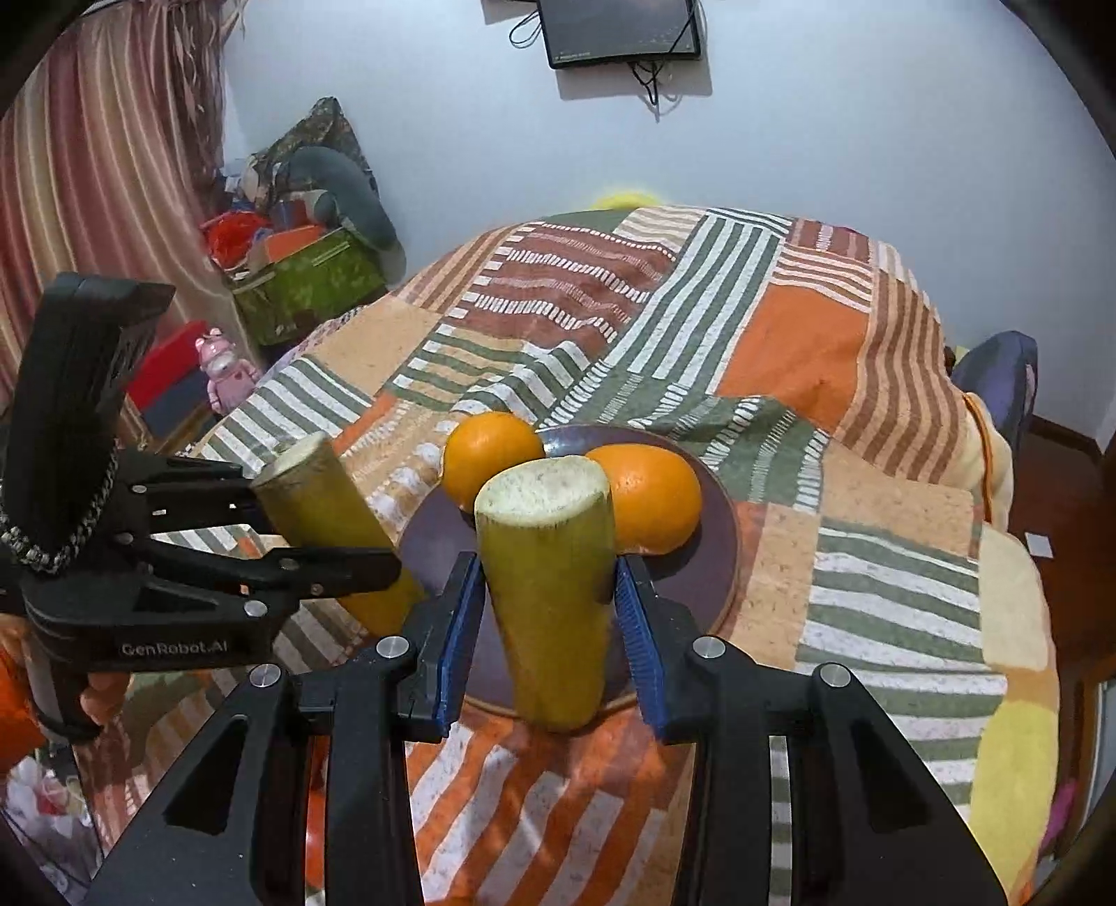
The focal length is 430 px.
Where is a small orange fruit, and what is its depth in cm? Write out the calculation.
Position in the image: (486, 444)
Edges: (442, 486), (525, 422)
Size in pixels = √((525 − 442)² + (486 − 422)²) = 105 px
Real size ≈ 6.0 cm
Depth = focal length × real size / size in pixels = 430 × 6.0 / 105 = 24.6 cm
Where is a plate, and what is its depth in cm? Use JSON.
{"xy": [695, 573], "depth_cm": 20.2}
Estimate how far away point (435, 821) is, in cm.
13.2
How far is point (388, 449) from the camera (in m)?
0.36
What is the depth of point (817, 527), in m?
0.21
